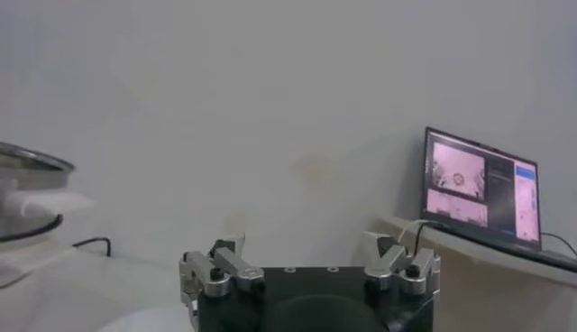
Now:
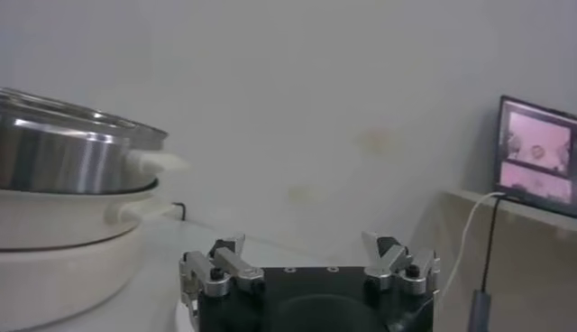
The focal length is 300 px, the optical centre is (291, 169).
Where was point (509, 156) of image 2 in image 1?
[434, 183]
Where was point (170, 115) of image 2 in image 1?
[96, 141]
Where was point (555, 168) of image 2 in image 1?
[475, 193]
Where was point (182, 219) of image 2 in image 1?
[107, 255]
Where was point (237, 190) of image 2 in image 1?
[170, 221]
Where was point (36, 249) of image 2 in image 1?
out of view
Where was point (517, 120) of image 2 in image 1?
[440, 150]
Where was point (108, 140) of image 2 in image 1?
out of view
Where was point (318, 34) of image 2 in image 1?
[255, 64]
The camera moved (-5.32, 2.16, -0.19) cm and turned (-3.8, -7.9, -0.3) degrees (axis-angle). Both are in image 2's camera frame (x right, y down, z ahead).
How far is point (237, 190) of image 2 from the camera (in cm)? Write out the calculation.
Same point in image 1: (170, 221)
Lens distortion: small
With the camera's turn undone = (170, 221) rotated by (3.8, 7.9, 0.3) degrees = (216, 198)
Disparity in x = 216 − 237 = -21 px
Pixels from centre = 216 − 291 = -75 px
Depth = (focal length × move right − pixels from centre × move ahead) ÷ disparity = (300 × (-5.32) − (-75) × (-0.19)) ÷ (-21) = (-1596 − 14.25) ÷ (-21) = -1610.25 ÷ (-21) = 76.7 cm
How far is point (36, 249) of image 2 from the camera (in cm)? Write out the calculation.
Same point in image 1: out of view, so can't triangulate
Estimated depth ≈ 28.0 cm
